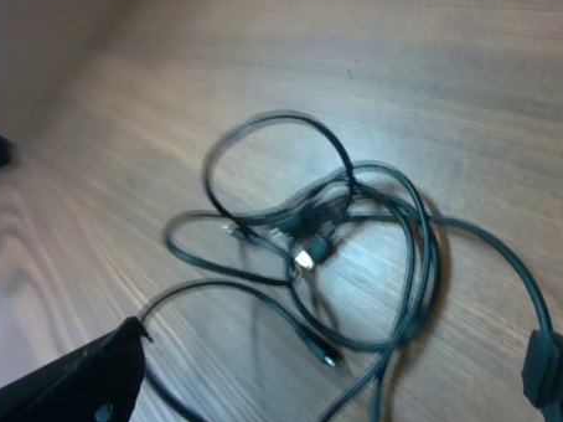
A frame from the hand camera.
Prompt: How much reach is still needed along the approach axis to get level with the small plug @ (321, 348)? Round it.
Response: About 6in.

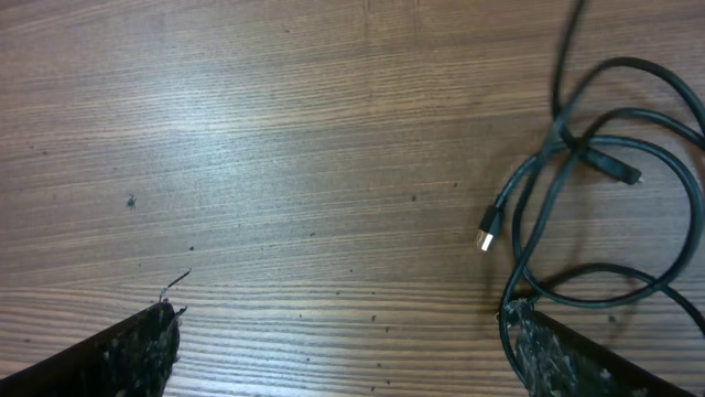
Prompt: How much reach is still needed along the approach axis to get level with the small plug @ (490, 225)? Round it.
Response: About 6in.

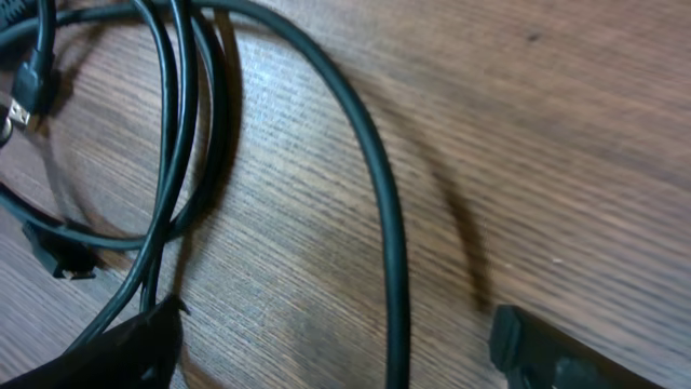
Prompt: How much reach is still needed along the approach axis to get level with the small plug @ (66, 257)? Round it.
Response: About 2in.

